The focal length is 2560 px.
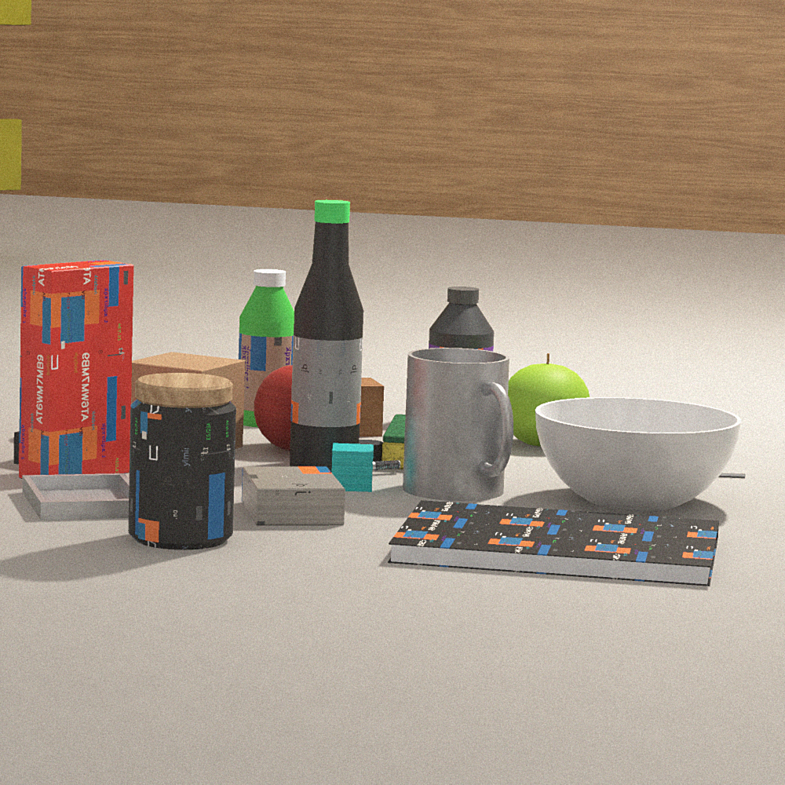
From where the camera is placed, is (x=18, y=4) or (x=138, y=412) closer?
(x=138, y=412)

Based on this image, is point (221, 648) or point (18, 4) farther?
point (18, 4)

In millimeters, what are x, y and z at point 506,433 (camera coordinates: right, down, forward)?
(92, 33, 2068)

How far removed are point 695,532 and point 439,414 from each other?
25.8 cm

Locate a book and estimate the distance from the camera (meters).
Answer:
(558, 542), 1.894 meters

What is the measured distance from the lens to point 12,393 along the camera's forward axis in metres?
2.538

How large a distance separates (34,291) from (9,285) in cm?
129.5

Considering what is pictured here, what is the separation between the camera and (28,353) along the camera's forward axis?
6.904 feet

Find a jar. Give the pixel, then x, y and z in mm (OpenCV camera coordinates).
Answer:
(182, 461), at (-154, 50, 1875)

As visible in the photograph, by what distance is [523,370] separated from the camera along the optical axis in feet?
7.688

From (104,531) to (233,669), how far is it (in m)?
0.391

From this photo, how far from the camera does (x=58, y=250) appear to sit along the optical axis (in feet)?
12.408

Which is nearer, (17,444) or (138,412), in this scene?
(138,412)

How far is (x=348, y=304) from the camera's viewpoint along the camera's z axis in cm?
218.4

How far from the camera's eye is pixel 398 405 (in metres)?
2.552

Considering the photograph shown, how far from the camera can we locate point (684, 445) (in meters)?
2.038

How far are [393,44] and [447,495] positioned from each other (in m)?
2.481

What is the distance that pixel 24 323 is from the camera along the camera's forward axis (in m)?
2.104

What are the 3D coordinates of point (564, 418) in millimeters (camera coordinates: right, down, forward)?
(146, 22, 2171)
